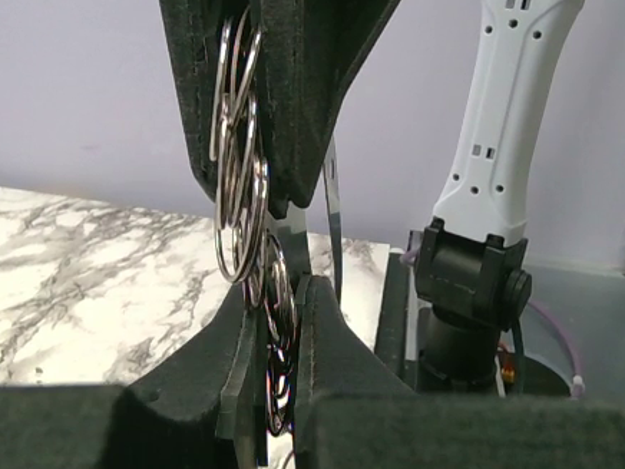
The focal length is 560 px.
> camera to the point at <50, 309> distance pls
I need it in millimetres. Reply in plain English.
The point at <50, 309> lies at roughly 565 millimetres from the camera.
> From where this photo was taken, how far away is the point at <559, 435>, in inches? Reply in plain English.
The depth of the point at <559, 435> is 1.3 inches.
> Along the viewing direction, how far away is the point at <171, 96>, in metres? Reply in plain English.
Along the camera's viewing axis, the point at <171, 96> is 0.781 metres out.
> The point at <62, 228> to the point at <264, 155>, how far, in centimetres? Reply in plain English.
Between the point at <62, 228> and the point at <264, 155>, the distance is 71.1 centimetres.
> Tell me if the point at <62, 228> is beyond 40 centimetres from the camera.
yes
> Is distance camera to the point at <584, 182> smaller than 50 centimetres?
no
